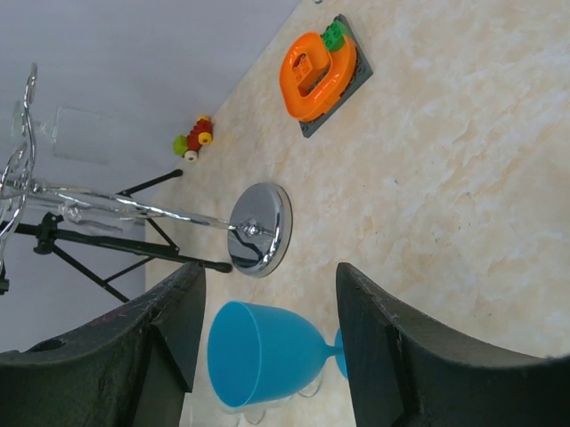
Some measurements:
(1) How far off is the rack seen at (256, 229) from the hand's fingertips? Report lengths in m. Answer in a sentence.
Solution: It measures 0.428 metres.
